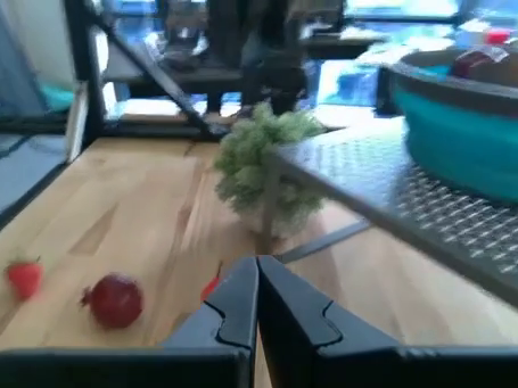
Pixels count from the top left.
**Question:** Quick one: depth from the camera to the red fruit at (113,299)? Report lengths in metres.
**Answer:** 0.309 m

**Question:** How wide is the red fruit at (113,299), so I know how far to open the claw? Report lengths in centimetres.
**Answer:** 4.4 cm

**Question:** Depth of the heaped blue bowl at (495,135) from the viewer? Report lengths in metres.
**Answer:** 0.210 m

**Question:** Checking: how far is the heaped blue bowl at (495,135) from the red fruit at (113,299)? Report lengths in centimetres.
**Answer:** 29.4 cm

